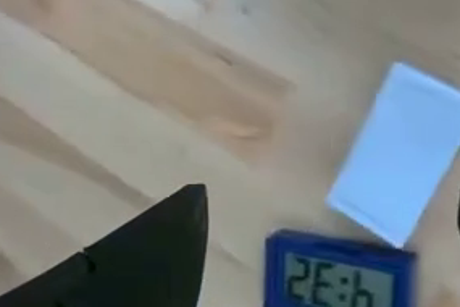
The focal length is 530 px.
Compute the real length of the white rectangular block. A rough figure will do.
6 cm
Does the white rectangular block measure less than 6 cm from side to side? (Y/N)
Y
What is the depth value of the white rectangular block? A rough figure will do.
19 cm
